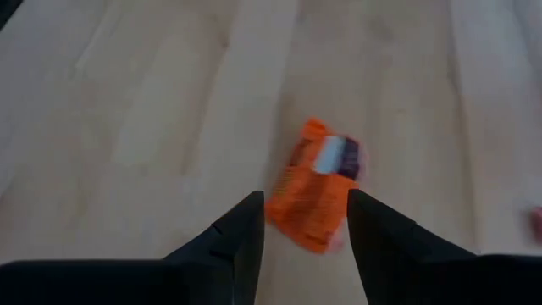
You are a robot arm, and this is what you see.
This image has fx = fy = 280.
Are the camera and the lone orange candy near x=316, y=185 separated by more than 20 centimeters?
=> nope
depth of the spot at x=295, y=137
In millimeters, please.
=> 182 millimeters
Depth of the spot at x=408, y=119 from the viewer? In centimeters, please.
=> 19.9 centimeters
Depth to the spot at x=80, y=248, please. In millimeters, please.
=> 143 millimeters
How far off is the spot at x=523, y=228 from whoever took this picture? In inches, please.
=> 6.9 inches
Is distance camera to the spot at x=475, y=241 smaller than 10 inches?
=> yep
